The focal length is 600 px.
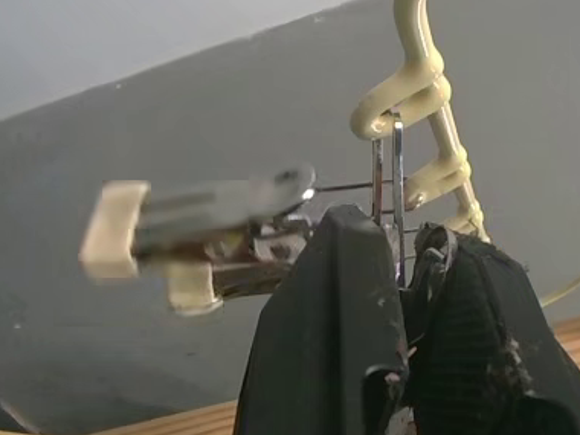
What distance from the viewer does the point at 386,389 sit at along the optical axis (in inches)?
2.58

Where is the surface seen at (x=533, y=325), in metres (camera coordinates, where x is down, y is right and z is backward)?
(0.014, 0.031, -0.073)

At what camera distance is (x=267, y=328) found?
0.07 metres

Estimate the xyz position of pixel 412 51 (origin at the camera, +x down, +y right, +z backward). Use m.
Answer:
(-0.029, 0.021, -0.101)

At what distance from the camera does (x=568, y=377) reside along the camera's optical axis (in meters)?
0.07

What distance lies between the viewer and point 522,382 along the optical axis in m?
0.07

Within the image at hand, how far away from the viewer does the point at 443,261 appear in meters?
0.09

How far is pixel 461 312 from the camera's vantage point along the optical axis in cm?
7.8

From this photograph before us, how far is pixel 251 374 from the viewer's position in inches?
2.83

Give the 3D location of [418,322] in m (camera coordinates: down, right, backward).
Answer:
(0.015, 0.019, -0.086)

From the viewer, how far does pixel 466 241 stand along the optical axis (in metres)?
0.09

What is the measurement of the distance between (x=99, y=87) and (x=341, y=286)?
3.316 feet

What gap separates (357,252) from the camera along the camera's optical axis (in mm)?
78
